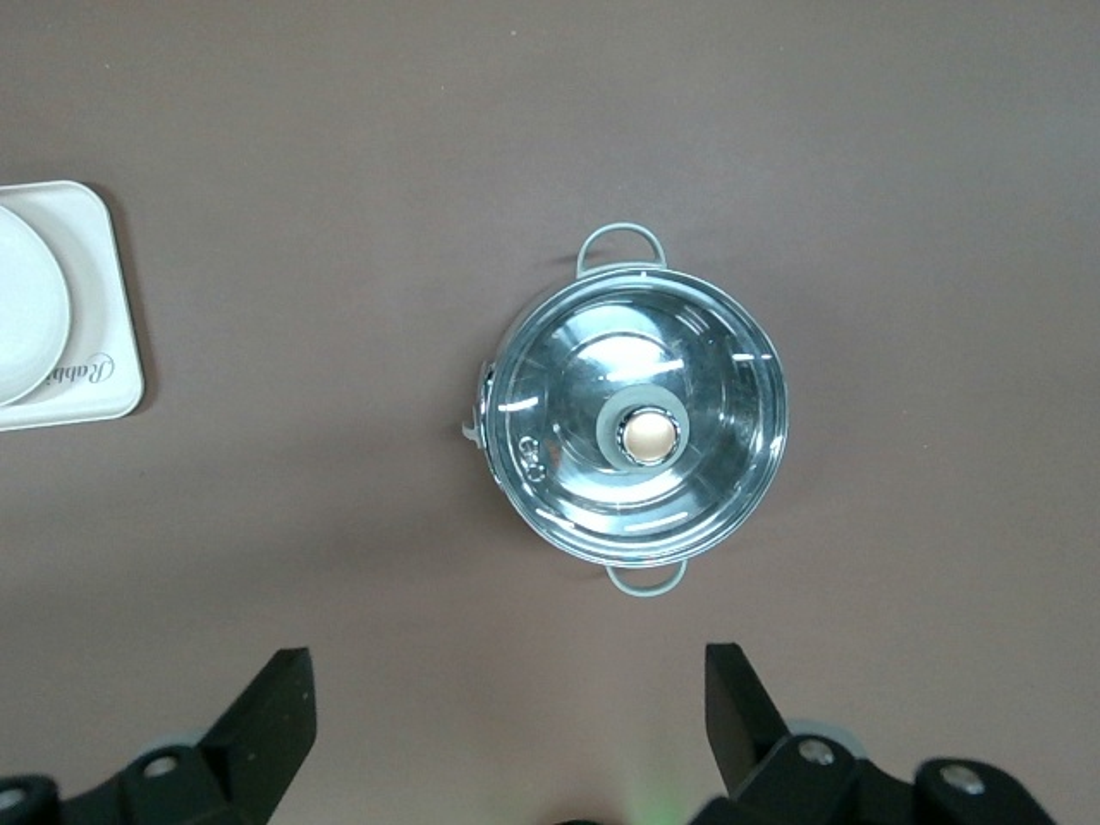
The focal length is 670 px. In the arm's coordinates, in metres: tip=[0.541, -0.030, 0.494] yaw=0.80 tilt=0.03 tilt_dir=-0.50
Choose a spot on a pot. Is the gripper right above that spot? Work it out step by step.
Pot: pixel (628, 428)
Spot straight below the gripper: (533, 413)
Offset right in the image ≈ 0.069 m
Offset up in the image ≈ 0.003 m
Image right, in the arm's axes = (cos(yaw), sin(yaw)) = (cos(0.80), sin(0.80)) = (0.697, 0.717)
Image up, in the arm's axes = (-sin(yaw), cos(yaw)) = (-0.717, 0.697)
Move = offset right * image right + offset up * image up = 0.069 * (0.697, 0.717) + 0.003 * (-0.717, 0.697) = (0.046, 0.052) m
New position = tip + move = (0.541, -0.030) + (0.046, 0.052) = (0.587, 0.022) m
Length of the move = sqrt(0.046^2 + 0.052^2) = 0.069 m
Lined up (within 0.02 m)? 0.069 >= 0.02, so no
